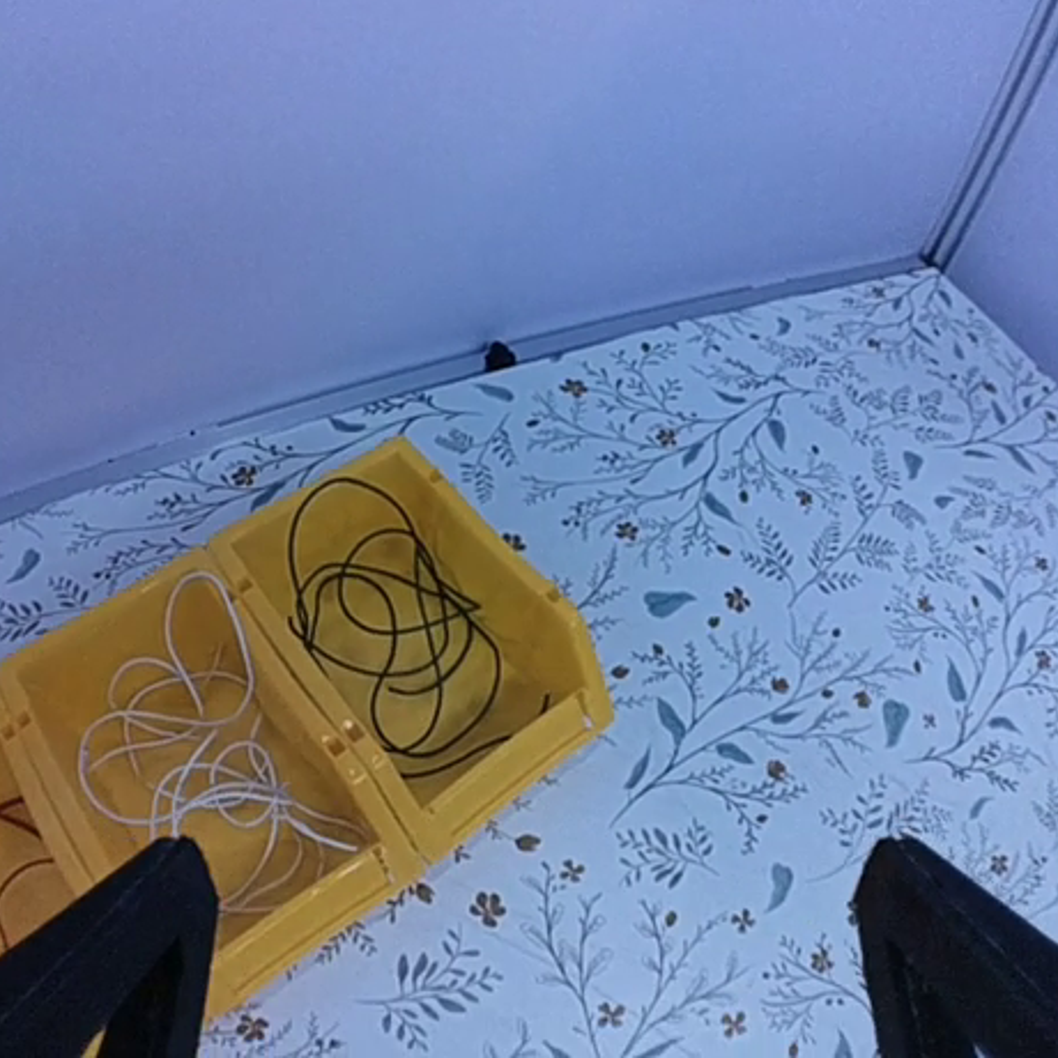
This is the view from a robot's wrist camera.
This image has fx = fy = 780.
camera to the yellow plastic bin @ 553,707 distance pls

About 36.3cm.

